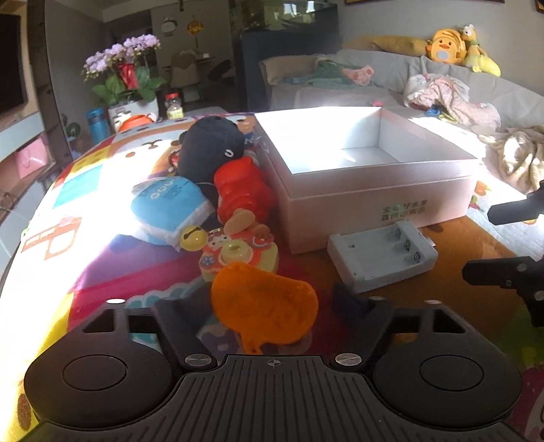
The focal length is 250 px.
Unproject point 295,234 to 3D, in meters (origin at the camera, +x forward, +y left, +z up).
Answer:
(0.185, -0.017, -0.007)

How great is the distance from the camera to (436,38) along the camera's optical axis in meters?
0.971

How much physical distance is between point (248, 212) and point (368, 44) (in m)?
1.947

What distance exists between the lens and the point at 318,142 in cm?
33.9

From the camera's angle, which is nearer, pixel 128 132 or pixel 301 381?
pixel 301 381

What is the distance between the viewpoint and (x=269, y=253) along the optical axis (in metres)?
0.178

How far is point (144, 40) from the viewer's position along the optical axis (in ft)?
2.685

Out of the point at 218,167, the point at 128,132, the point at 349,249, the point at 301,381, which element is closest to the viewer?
the point at 301,381

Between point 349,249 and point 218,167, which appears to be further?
point 218,167

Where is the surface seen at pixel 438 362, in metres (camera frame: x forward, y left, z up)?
(0.050, -0.045, -0.037)

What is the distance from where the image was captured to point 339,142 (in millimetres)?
345

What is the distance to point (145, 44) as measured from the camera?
82.6cm

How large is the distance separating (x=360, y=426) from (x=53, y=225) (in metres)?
0.393

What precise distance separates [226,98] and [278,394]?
13.112ft

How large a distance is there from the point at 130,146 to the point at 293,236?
399 millimetres

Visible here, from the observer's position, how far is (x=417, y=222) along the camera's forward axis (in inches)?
8.08

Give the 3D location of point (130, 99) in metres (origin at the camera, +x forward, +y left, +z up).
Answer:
(0.913, 0.639, 0.561)

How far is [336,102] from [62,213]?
47.17 inches

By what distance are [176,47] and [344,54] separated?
13.969ft

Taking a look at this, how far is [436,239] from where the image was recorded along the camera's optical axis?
197 mm

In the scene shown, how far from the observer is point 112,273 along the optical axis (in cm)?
19.1

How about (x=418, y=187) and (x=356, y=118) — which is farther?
(x=356, y=118)

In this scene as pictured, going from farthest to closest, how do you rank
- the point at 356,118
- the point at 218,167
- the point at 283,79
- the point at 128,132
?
1. the point at 283,79
2. the point at 128,132
3. the point at 356,118
4. the point at 218,167
